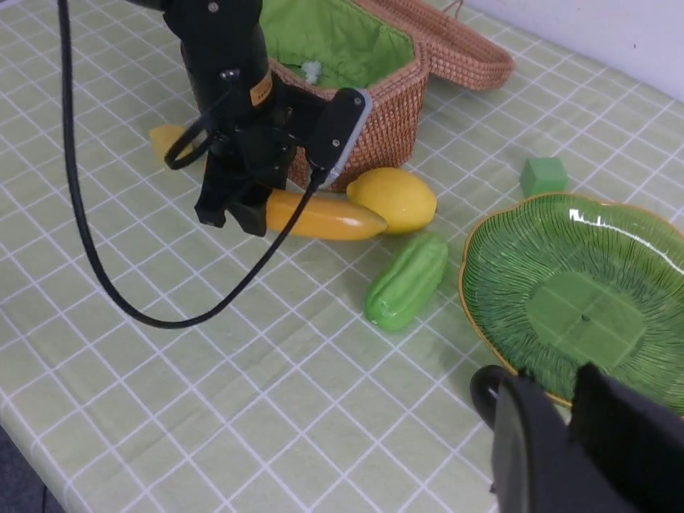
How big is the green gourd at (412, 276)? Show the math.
True size ≈ 10.5 cm
Endpoints: (374, 324), (443, 239)
Apparent size = √((443 − 374)² + (324 − 239)²) = 109 px
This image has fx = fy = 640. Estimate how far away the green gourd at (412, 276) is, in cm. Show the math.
Distance from the camera = focal length × true size / apparent size = 640 × 10.5 / 109 = 61.7 cm
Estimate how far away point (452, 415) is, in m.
0.542
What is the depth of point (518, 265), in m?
0.638
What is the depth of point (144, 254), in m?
0.649
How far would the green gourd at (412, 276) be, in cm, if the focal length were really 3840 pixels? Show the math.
Distance from the camera = focal length × true size / apparent size = 3840 × 10.5 / 109 = 369.9 cm
